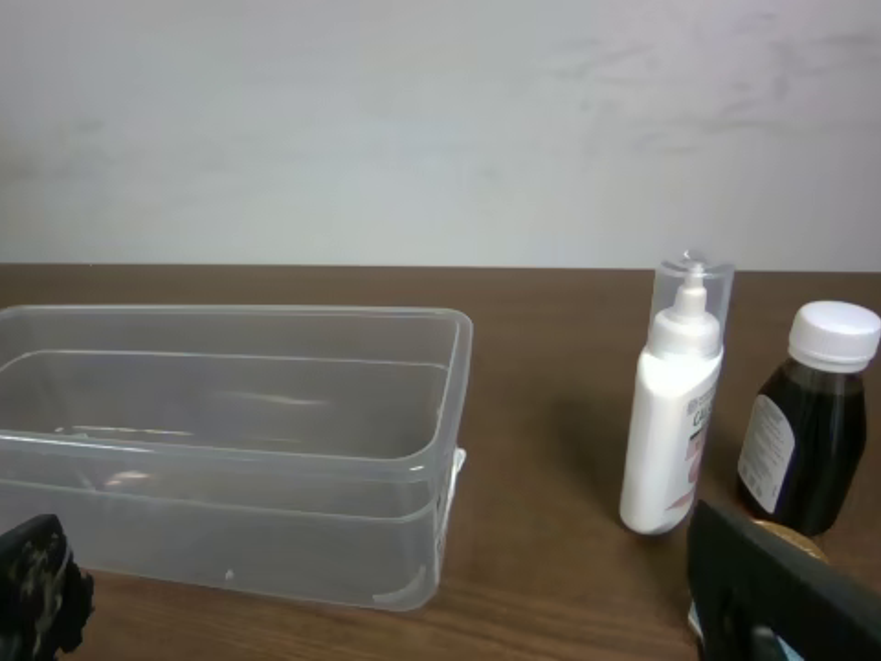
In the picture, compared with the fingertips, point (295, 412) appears higher.
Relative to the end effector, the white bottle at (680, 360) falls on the right.
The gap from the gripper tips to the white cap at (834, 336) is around 26 centimeters.
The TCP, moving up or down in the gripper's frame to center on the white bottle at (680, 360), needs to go 5 centimeters down.
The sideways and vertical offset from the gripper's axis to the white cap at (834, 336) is 20 centimeters right and 4 centimeters down.
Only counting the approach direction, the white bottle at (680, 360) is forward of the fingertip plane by 15 centimeters.
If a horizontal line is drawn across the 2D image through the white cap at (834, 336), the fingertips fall below it.
